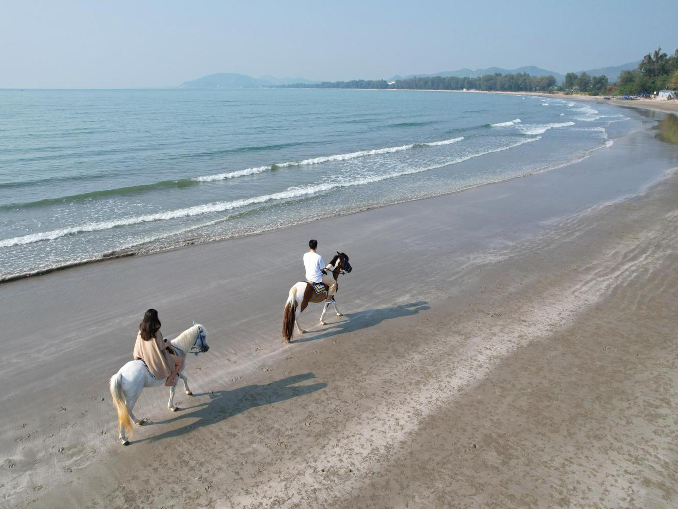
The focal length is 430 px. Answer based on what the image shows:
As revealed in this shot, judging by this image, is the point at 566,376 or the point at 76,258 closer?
the point at 566,376

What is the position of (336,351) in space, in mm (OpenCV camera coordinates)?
(-40, 1847, 8168)

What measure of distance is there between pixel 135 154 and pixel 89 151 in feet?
12.6

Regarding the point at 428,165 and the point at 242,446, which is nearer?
the point at 242,446

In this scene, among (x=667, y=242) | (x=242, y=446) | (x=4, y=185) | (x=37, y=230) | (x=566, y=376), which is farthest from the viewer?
(x=4, y=185)

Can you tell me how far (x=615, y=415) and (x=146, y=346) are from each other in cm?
687

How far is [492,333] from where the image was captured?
8.52m

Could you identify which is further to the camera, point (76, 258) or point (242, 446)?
point (76, 258)

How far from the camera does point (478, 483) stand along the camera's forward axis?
5.18 m

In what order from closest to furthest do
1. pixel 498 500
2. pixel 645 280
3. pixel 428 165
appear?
pixel 498 500 < pixel 645 280 < pixel 428 165

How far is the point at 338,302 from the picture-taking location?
1014 centimetres

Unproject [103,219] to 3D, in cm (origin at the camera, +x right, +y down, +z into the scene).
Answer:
(-920, -136, 1702)

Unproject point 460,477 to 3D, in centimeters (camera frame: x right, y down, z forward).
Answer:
(151, 277, 528)

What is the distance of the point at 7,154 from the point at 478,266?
107 feet

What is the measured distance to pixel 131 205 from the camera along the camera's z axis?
19118 mm

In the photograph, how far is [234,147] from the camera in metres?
33.9

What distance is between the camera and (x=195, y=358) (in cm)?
805

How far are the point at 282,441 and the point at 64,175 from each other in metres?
24.1

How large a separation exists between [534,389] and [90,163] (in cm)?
2878

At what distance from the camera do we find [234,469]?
559cm

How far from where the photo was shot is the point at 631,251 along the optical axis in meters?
12.4

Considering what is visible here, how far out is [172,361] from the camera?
6.43 metres

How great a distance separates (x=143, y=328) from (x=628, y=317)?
365 inches
